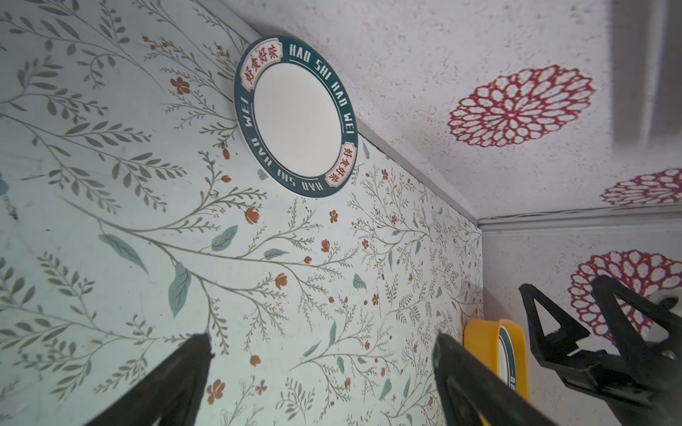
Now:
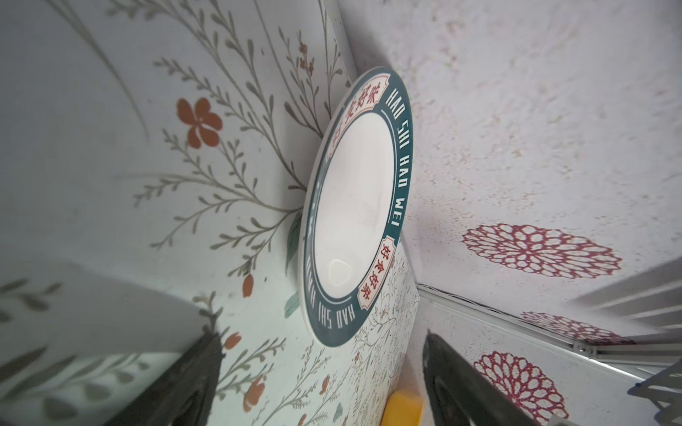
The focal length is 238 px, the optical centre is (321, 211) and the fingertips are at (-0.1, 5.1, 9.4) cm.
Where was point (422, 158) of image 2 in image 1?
[359, 81]
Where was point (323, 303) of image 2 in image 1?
[283, 172]
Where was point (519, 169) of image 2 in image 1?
[416, 46]
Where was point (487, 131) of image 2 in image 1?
[371, 35]
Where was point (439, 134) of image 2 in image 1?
[351, 57]
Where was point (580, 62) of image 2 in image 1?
out of view
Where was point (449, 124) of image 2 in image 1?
[349, 46]
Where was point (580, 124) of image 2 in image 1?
out of view
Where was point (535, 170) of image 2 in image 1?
[425, 40]
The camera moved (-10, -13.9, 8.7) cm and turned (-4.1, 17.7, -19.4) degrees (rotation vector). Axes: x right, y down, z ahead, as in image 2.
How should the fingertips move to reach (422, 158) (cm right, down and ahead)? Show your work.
Match in image 1: (359, 81)
Lens distortion: small
Without the rotation = (359, 81) rotated by (4.1, -17.7, 19.4) degrees = (331, 71)
Disparity in x = 331 - 422 = -91 px
Pixels from centre = 331 - 321 = 10 px
Depth = (focal length × move right - pixels from centre × move ahead) / disparity = (238 × (-10) - 10 × 8.7) / (-91) = (-2380 - 87) / (-91) = -2467 / (-91) = 27.1 cm
Right of the camera ≈ 11.6 cm
Down from the camera ≈ -5.7 cm
Offset = (right, down, depth) - fingertips = (11.6, -5.7, 27.1) - (-0.1, 5.1, 9.4) = (11.7, -10.8, 17.7) cm
Between the fingers? no
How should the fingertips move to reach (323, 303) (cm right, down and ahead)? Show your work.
Match in image 1: (283, 172)
Lens distortion: small
Without the rotation = (283, 172) rotated by (4.1, -17.7, 19.4) degrees = (222, 125)
Disparity in y = 125 - 303 = -178 px
Pixels from centre = 125 - 211 = -86 px
Depth = (focal length × move down - pixels from centre × move ahead) / disparity = (238 × (-13.9) - (-86) × 8.7) / (-178) = (-3308.2 - (-748.2)) / (-178) = -2560 / (-178) = 14.4 cm
Right of the camera ≈ 0.2 cm
Down from the camera ≈ 5.2 cm
Offset = (right, down, depth) - fingertips = (0.2, 5.2, 14.4) - (-0.1, 5.1, 9.4) = (0.3, 0.1, 5.0) cm
Between the fingers? no
